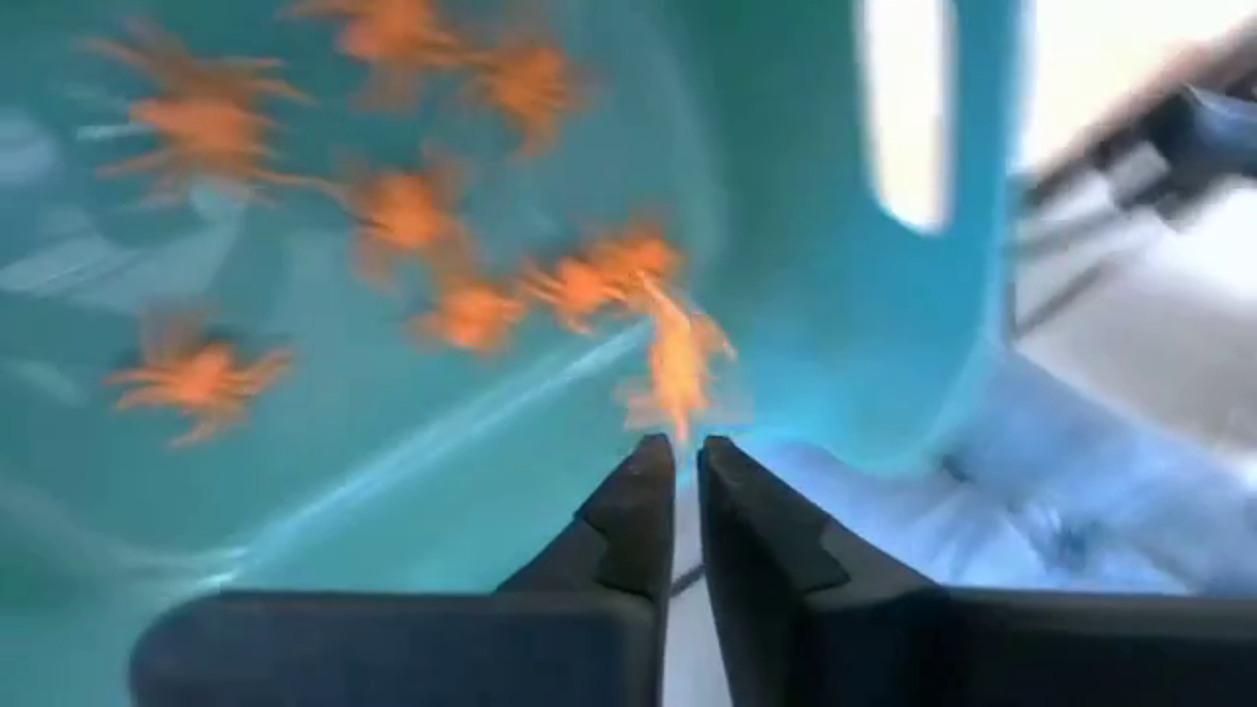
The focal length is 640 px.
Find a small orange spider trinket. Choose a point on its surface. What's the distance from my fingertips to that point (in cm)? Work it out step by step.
Where the fingertips would meet: at (691, 469), depth: about 11.0 cm
Small orange spider trinket: at (478, 315), depth: about 15.7 cm
Ahead = object depth - fingertip depth = 15.7 - 11.0 = 4.7 cm
Right of the fingertips: about -4.8 cm
Down from the fingertips: about -3.0 cm
Straight-line distance = sqrt(ahead^2 + right^2 + down^2) = sqrt(4.7^2 + (-4.8)^2 + (-3.0)^2) = 7.4 cm
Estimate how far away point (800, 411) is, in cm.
16.0
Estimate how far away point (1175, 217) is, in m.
0.224
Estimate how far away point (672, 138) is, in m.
0.155
